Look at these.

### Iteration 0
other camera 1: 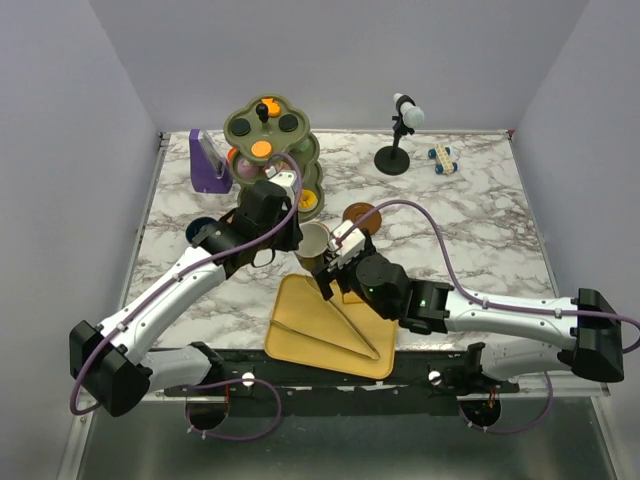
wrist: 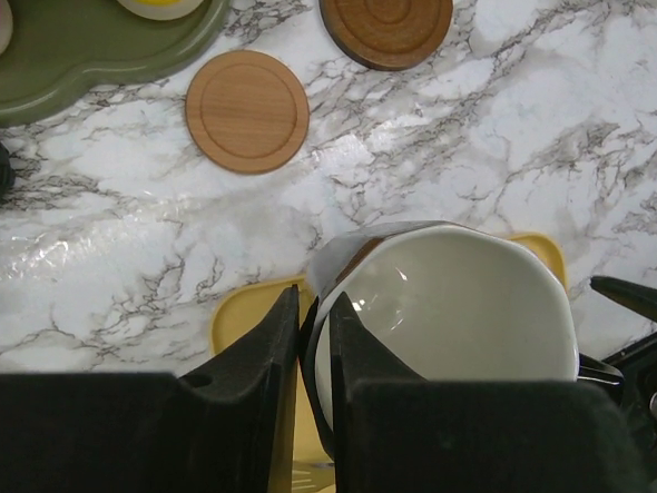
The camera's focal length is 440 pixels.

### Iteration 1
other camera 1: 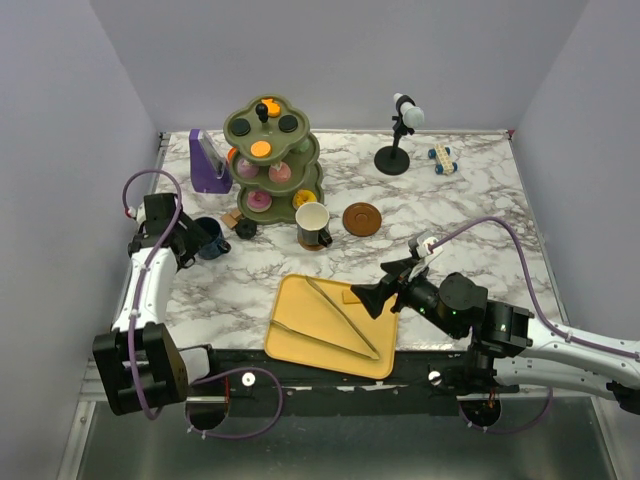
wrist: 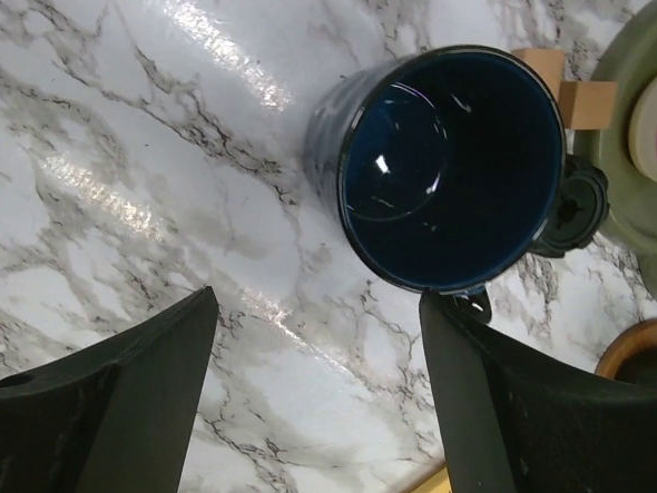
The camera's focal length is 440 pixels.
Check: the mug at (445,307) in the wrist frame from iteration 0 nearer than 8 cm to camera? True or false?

false

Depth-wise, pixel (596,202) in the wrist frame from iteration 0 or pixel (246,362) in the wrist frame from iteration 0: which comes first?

pixel (246,362) in the wrist frame from iteration 0

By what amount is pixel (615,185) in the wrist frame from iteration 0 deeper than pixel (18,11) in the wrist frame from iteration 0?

about 12.6 cm

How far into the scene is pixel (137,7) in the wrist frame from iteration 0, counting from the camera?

about 28.6 cm

